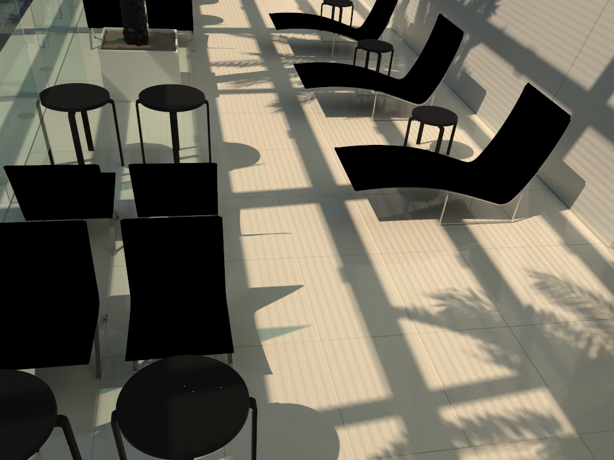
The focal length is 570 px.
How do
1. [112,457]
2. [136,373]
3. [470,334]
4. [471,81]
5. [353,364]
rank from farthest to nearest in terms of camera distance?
[471,81]
[470,334]
[353,364]
[112,457]
[136,373]

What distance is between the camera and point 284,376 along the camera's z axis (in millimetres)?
4057

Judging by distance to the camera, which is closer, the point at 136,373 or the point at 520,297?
the point at 136,373

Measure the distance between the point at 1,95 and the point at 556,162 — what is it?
5.85 metres

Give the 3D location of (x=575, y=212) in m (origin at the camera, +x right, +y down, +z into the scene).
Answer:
(2.99, -0.18, 6.43)

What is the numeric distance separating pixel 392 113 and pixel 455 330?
4591 millimetres

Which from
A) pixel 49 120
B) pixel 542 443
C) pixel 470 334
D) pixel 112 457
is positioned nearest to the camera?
pixel 112 457

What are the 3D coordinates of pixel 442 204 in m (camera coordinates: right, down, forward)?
(1.49, -0.27, 6.40)

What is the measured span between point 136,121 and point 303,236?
3.23 m

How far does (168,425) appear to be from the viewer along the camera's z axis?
106 inches

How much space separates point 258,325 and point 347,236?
1.60 meters

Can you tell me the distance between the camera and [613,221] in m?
5.91

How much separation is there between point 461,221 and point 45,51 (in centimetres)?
570

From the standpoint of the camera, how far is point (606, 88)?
641cm

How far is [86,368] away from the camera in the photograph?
398 cm

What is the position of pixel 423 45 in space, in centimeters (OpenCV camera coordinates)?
(206, -321, 1078)

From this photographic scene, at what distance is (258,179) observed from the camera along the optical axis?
6.56 meters

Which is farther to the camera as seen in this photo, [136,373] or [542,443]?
[542,443]

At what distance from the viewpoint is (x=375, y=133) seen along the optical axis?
25.8 feet

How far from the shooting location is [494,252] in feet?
18.6

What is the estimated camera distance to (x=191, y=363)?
10.1 feet

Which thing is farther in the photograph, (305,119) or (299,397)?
(305,119)

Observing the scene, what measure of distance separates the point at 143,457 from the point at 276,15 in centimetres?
879
